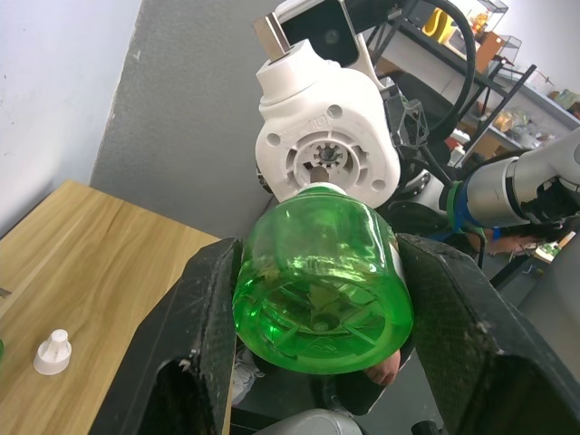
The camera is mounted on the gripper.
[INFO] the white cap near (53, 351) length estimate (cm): 4.2
